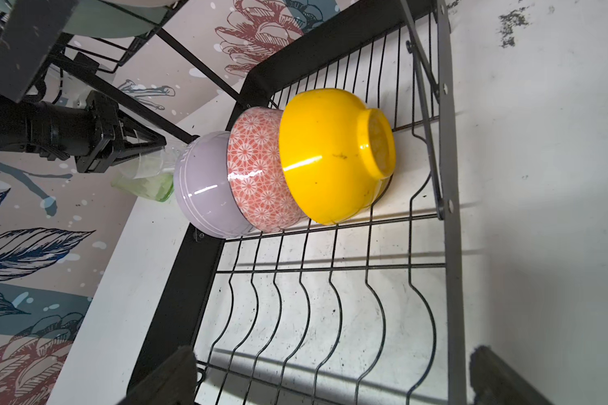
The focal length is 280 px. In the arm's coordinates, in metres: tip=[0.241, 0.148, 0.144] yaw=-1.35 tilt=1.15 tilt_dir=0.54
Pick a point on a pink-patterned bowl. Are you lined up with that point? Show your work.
Pink-patterned bowl: at (261, 175)
Going straight down, the gripper lands at: (443, 376)
Gap right in the image ≈ -0.085 m
Gap up in the image ≈ 0.133 m
Image right, in the arm's axes = (cos(yaw), sin(yaw)) = (cos(-1.35), sin(-1.35)) = (0.219, -0.976)
Image up, in the arm's axes = (-sin(yaw), cos(yaw)) = (0.976, 0.219)
Move = gap right · image right + gap up · image up = -0.085 · (0.219, -0.976) + 0.133 · (0.976, 0.219) = (0.111, 0.112) m
Goal = tip + move = (0.241, 0.148) + (0.111, 0.112) = (0.352, 0.260) m
Length of the move = √(0.111² + 0.112²) = 0.158 m
Lined up (within 0.02 m)? 0.158 ≥ 0.02, so no
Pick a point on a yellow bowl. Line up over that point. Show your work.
Yellow bowl: at (333, 153)
Going straight down, the gripper lands at: (443, 376)
Gap right in the image ≈ -0.018 m
Gap up in the image ≈ 0.124 m
Image right, in the arm's axes = (cos(yaw), sin(yaw)) = (cos(-1.35), sin(-1.35)) = (0.219, -0.976)
Image up, in the arm's axes = (-sin(yaw), cos(yaw)) = (0.976, 0.219)
Move = gap right · image right + gap up · image up = -0.018 · (0.219, -0.976) + 0.124 · (0.976, 0.219) = (0.117, 0.045) m
Goal = tip + move = (0.241, 0.148) + (0.117, 0.045) = (0.358, 0.193) m
Length of the move = √(0.117² + 0.045²) = 0.125 m
Already lined up (within 0.02 m)? 0.125 ≥ 0.02, so no
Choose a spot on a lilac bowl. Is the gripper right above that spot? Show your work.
Lilac bowl: at (201, 191)
Going straight down, the gripper lands at: (443, 376)
Gap right in the image ≈ -0.163 m
Gap up in the image ≈ 0.146 m
Image right, in the arm's axes = (cos(yaw), sin(yaw)) = (cos(-1.35), sin(-1.35)) = (0.219, -0.976)
Image up, in the arm's axes = (-sin(yaw), cos(yaw)) = (0.976, 0.219)
Move = gap right · image right + gap up · image up = -0.163 · (0.219, -0.976) + 0.146 · (0.976, 0.219) = (0.107, 0.191) m
Goal = tip + move = (0.241, 0.148) + (0.107, 0.191) = (0.348, 0.339) m
Length of the move = √(0.107² + 0.191²) = 0.219 m
Lined up (within 0.02 m)? 0.219 ≥ 0.02, so no
